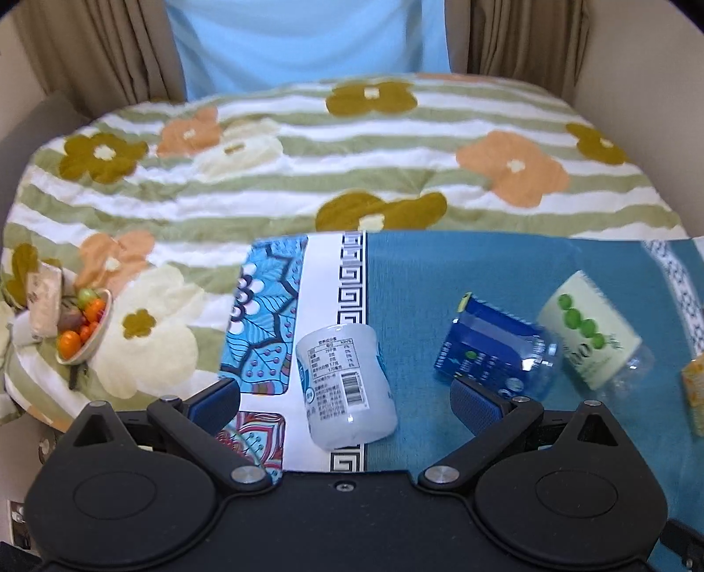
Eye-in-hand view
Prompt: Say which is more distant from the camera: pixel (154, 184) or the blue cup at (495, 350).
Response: pixel (154, 184)

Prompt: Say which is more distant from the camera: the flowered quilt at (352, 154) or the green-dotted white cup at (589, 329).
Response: flowered quilt

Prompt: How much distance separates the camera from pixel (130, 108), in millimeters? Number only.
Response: 929

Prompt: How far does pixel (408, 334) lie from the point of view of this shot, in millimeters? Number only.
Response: 282

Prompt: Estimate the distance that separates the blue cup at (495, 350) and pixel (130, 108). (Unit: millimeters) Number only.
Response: 1462

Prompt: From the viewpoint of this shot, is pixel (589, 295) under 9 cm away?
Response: no

